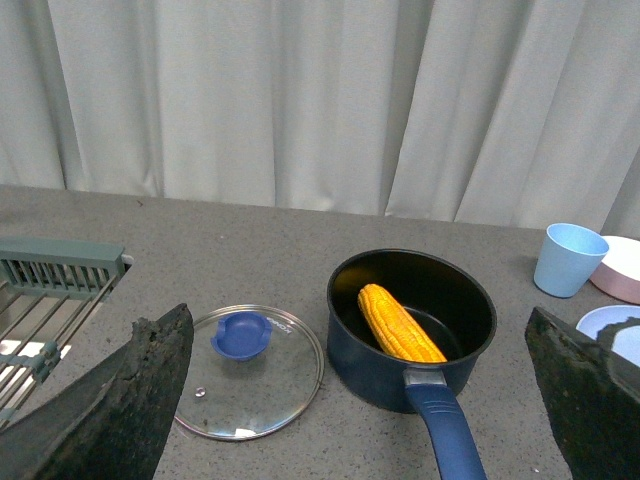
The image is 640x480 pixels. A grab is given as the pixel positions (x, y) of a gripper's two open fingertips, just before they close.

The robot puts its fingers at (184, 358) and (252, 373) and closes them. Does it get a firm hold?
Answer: No

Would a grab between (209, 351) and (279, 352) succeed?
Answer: Yes

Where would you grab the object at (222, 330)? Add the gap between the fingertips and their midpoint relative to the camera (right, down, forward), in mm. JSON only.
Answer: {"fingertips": [[204, 360], [283, 351]], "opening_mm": 80, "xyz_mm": [-77, 112, 410]}

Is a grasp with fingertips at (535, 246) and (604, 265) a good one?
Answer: Yes

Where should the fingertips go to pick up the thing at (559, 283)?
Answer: [[535, 244], [605, 270]]

